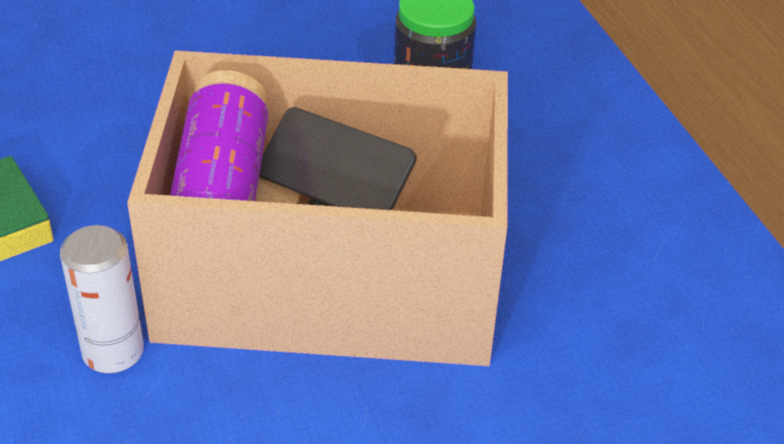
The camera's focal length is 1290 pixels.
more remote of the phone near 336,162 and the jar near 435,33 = The jar
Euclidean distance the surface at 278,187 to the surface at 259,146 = 5 centimeters
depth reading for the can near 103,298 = 104 centimeters
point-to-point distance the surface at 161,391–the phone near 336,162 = 25 centimeters
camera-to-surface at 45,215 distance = 120 centimeters
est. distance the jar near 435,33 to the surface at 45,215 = 43 centimeters
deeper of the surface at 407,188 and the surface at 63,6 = The surface at 63,6
